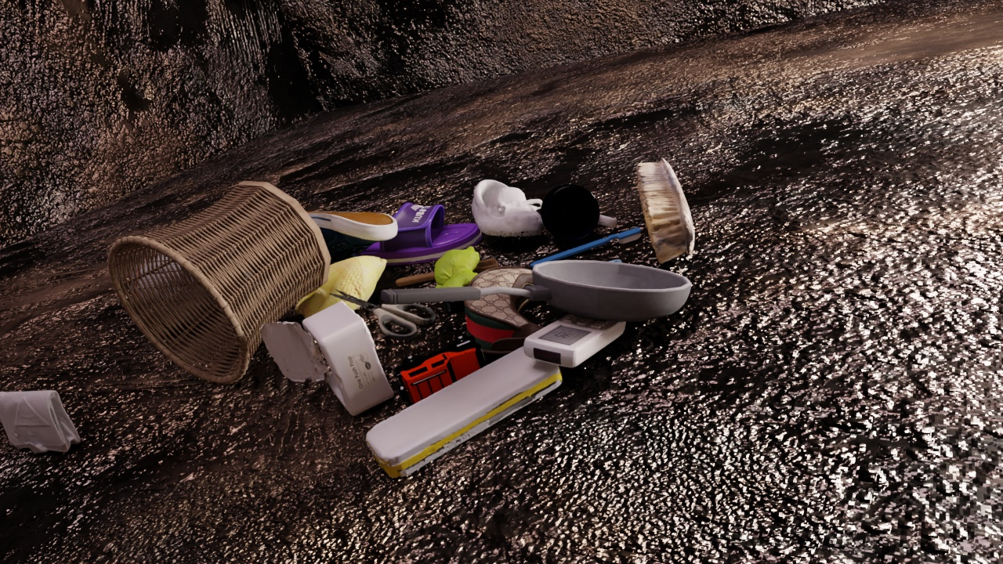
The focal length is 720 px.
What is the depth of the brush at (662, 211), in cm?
101.7
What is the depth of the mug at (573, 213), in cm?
111.1
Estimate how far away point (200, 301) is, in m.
1.11
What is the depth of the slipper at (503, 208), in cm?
120.5
